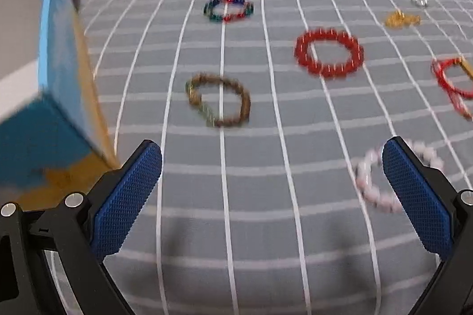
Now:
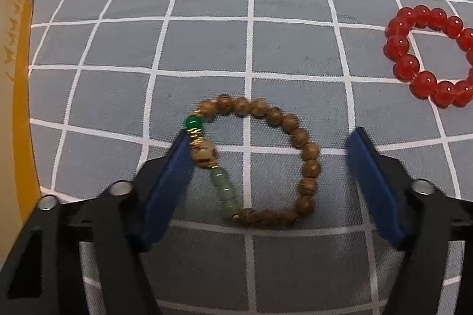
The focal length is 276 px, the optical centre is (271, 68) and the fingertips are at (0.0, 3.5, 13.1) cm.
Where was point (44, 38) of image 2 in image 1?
[101, 59]
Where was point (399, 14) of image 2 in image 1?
[304, 35]
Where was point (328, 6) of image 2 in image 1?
[264, 35]
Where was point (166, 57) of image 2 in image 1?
[180, 63]
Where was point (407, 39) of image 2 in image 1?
[307, 47]
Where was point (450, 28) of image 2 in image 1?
[339, 39]
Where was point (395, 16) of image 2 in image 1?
[301, 36]
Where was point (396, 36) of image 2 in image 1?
[301, 46]
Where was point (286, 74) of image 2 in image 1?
[240, 65]
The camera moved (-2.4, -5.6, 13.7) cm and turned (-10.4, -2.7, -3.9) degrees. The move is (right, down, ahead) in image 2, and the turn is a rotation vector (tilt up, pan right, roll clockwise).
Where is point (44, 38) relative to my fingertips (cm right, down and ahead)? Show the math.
In image 1: (101, 59)
Lens distortion: too large to triangulate
Estimated depth ~ 14.5 cm
Right of the camera ~ -16.1 cm
Down from the camera ~ -2.1 cm
From the fingertips = (right, down, depth) - fingertips = (-16.1, -2.1, 14.5) - (0.0, 3.5, 13.1) = (-16.1, -5.6, 1.4) cm
Would closing now pinch that exact spot? no
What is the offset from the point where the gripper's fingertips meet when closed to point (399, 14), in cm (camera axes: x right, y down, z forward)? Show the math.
In image 1: (304, 35)
Lens distortion: too large to triangulate
Estimated depth ~ 15.8 cm
Right of the camera ~ 8.1 cm
Down from the camera ~ -3.4 cm
From the fingertips = (right, down, depth) - fingertips = (8.1, -3.4, 15.8) - (0.0, 3.5, 13.1) = (8.1, -6.9, 2.7) cm
Would closing now pinch that exact spot? no
